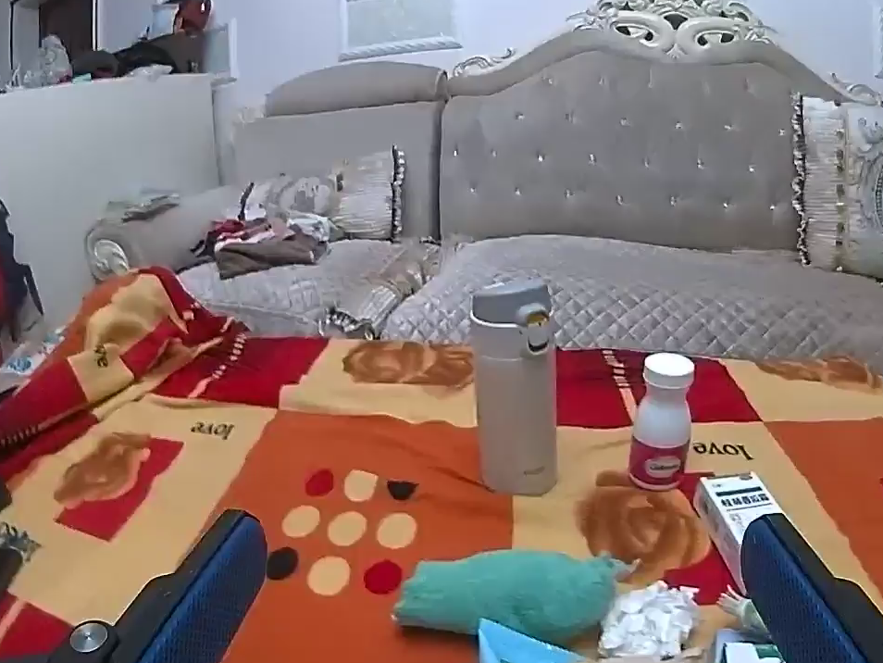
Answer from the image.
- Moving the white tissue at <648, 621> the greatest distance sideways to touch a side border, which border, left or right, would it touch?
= left
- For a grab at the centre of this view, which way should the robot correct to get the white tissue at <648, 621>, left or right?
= right
